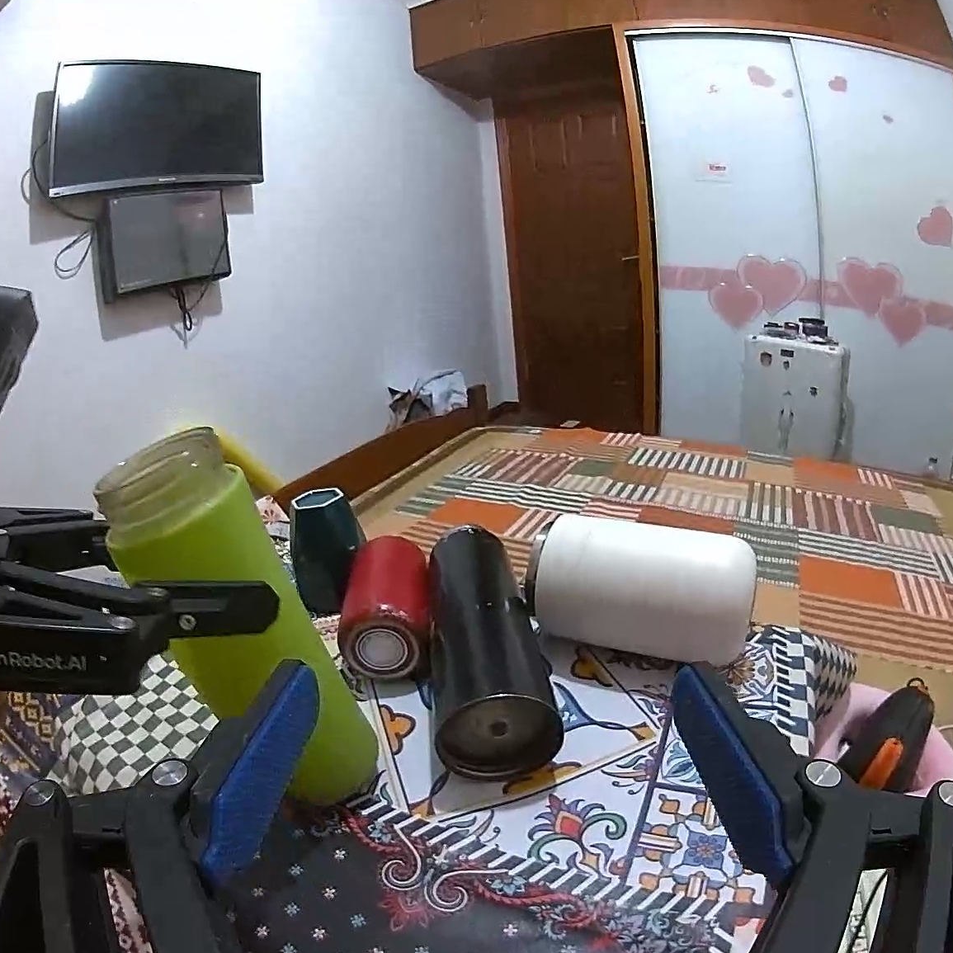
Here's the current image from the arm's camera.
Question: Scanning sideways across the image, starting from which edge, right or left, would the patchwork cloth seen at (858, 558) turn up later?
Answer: left

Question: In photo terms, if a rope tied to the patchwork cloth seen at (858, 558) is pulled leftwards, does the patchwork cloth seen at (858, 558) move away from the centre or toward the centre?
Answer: toward the centre

